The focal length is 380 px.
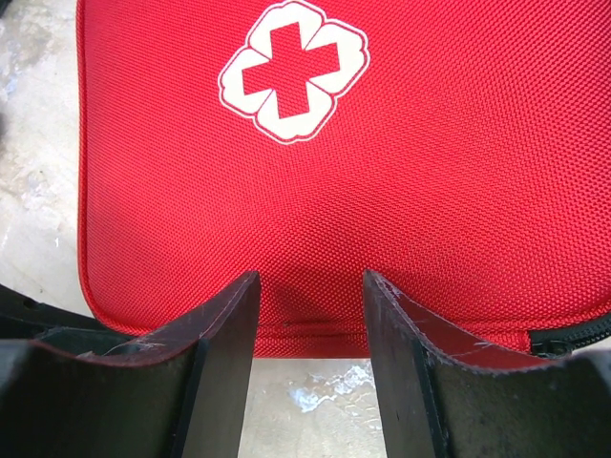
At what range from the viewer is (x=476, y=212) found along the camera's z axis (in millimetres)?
131

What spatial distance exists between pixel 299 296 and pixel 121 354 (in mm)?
90

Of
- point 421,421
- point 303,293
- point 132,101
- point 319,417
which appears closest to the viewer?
point 421,421

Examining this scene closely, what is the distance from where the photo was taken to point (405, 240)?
0.14m

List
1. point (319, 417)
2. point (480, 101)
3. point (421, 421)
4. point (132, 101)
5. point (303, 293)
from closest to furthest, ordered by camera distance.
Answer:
point (421, 421)
point (480, 101)
point (303, 293)
point (132, 101)
point (319, 417)

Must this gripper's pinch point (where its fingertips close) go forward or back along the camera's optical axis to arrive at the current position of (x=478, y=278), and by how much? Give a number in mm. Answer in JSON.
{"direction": "back", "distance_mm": 19}

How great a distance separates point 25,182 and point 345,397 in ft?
1.14

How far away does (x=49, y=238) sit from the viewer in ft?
1.10

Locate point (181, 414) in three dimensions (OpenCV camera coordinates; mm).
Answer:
(-23, 31, 65)

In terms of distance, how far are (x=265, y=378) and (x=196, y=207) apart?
146 millimetres

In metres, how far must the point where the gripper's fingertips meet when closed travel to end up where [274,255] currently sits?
0.02

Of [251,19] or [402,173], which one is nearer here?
[402,173]

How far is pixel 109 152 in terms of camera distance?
0.621 ft

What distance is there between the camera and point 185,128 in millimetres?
172

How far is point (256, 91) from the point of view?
0.16 metres

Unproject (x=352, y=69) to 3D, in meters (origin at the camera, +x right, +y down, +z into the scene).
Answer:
(0.015, -0.065, 0.146)

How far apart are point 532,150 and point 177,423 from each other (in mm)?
132

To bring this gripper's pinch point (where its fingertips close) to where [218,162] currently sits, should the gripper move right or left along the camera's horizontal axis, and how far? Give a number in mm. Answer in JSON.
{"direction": "left", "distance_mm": 40}

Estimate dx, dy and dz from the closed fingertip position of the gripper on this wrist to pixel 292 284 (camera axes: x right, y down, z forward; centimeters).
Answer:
(-0.7, 0.3, 0.5)

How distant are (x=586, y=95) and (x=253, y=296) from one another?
0.13 metres

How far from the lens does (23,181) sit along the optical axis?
0.35 m

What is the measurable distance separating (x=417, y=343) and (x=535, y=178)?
0.271ft

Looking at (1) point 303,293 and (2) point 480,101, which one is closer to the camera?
(2) point 480,101

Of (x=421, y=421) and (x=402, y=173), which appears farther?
(x=402, y=173)

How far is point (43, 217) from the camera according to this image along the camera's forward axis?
1.112 ft

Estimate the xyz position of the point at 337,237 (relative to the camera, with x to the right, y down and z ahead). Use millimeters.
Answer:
(9, 1, 147)

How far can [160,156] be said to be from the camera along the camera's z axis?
0.579ft
